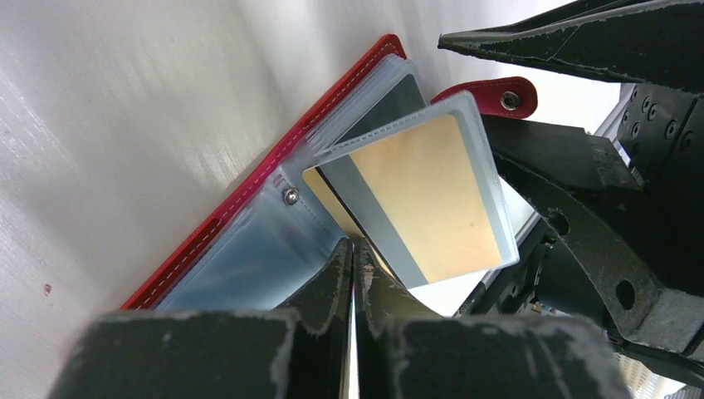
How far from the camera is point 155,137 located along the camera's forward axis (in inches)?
3.87

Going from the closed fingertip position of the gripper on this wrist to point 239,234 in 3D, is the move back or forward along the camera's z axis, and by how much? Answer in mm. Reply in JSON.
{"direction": "back", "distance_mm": 33}

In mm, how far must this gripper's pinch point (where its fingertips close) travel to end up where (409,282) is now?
35

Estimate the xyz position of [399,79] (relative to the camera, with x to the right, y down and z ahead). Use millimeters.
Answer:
(16, -46, 135)

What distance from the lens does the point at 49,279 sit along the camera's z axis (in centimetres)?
9.0

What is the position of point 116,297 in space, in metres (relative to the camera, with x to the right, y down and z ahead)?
(-0.069, 0.027, 0.101)

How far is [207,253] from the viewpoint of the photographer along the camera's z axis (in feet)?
0.37

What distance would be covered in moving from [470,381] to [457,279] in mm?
219

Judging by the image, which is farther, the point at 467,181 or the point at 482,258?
the point at 482,258

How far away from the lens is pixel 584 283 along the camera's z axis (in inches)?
10.59

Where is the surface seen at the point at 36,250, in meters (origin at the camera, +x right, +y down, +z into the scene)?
(-0.079, 0.012, 0.087)

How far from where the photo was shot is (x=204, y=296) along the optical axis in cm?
11.3

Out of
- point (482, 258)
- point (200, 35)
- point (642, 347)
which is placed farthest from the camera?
point (642, 347)

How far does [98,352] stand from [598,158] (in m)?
0.15

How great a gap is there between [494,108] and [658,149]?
0.07m

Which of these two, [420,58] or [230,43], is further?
[420,58]

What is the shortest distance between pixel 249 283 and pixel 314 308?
0.172ft

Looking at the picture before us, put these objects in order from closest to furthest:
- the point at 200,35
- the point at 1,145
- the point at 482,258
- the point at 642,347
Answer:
1. the point at 1,145
2. the point at 200,35
3. the point at 482,258
4. the point at 642,347

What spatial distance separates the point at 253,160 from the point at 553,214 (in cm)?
10.3

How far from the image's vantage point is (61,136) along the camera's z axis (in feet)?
0.28

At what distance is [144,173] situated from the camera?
3.89 inches

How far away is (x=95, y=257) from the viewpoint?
0.10m

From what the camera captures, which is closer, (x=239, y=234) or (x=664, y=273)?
(x=664, y=273)

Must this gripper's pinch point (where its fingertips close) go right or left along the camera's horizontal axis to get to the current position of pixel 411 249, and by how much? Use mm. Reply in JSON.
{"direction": "right", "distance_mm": 24}

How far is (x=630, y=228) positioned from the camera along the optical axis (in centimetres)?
9.9

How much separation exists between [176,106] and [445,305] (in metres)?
0.20

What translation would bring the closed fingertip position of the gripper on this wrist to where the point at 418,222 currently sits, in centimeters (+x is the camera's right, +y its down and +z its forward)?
(2.5, -1.0, -1.1)
